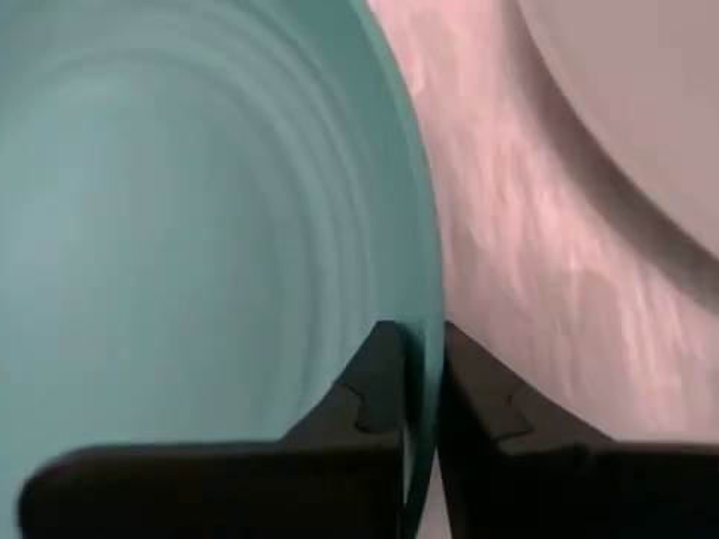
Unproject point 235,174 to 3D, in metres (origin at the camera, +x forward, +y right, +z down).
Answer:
(0.139, -0.035, -0.027)

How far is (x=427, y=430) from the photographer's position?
0.279ft

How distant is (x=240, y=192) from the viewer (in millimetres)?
138

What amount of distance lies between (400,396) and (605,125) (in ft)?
0.279

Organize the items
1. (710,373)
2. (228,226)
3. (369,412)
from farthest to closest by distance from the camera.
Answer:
(228,226) > (710,373) > (369,412)

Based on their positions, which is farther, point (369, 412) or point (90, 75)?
point (90, 75)

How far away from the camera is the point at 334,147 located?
0.124 meters

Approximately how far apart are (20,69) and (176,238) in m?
0.089

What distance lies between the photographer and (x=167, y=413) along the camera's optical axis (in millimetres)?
139

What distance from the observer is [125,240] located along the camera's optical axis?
0.489 ft

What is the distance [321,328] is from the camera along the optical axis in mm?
126

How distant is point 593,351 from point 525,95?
67mm

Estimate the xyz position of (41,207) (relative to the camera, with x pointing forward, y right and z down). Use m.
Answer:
(0.159, -0.104, -0.020)

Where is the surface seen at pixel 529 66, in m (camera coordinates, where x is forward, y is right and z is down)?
(0.125, 0.044, -0.053)

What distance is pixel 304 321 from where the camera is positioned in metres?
0.129

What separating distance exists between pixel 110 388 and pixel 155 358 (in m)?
0.018

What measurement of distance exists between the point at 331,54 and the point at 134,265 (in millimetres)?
85

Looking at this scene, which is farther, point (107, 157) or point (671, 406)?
point (107, 157)

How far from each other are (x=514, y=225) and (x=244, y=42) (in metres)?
0.090

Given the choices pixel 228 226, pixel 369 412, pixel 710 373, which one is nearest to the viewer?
pixel 369 412

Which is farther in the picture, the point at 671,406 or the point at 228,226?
the point at 228,226

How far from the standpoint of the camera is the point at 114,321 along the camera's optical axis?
14.8 cm

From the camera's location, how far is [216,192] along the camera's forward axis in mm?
141
